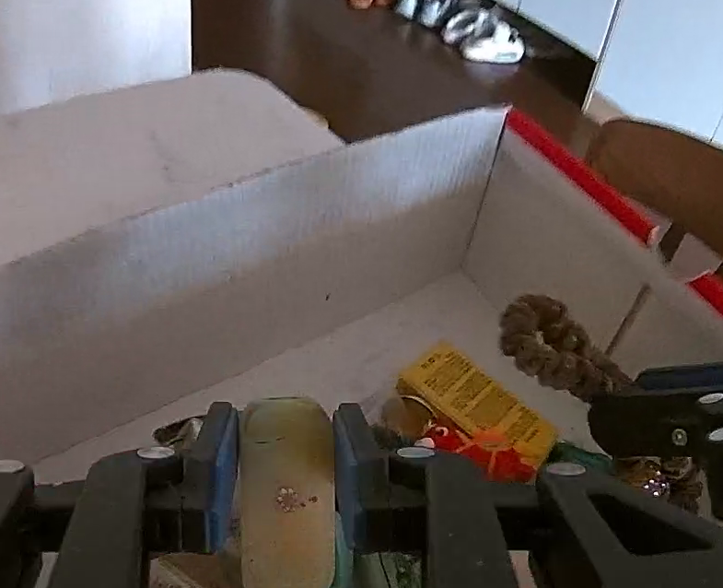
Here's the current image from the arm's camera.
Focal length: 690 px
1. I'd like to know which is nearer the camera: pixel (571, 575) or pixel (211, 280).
pixel (571, 575)
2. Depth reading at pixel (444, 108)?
1966 millimetres
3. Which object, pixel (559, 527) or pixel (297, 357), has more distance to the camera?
pixel (297, 357)
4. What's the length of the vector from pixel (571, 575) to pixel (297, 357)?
264 millimetres
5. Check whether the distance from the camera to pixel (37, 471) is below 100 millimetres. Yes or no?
no
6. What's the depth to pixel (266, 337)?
321 millimetres
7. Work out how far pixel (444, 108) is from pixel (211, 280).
1803 millimetres
